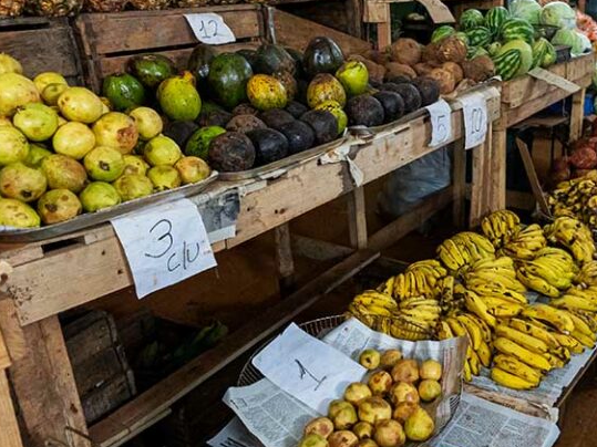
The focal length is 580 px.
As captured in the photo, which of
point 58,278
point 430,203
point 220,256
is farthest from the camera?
point 220,256

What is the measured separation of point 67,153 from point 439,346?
1435 millimetres

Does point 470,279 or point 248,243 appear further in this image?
point 248,243

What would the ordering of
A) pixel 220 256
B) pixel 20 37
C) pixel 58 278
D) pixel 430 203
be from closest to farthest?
pixel 58 278, pixel 20 37, pixel 430 203, pixel 220 256

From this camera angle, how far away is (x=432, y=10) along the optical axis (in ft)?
15.0

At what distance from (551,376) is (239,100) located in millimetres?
1595

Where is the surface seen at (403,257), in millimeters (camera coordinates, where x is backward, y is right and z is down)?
(-4341, 783, 248)

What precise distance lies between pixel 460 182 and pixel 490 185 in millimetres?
480

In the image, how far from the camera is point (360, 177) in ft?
7.06

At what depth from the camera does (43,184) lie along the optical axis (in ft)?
4.75

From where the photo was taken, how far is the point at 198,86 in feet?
7.56

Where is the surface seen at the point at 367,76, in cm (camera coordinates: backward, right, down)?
(-247, 30, -64)

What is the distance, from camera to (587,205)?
3586mm

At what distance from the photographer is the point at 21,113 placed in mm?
1546

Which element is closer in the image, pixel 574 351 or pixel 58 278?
pixel 58 278

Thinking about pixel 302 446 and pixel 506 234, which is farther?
pixel 506 234

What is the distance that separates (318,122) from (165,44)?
1.00m

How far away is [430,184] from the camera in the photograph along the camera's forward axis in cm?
445

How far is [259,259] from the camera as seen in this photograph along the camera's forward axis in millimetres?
4579

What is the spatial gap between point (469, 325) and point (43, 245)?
5.49 feet

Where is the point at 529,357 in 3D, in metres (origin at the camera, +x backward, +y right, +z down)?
(-2.23, 0.87, 0.50)

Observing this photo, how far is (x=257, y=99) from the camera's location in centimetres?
219

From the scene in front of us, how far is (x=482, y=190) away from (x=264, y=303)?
156 cm
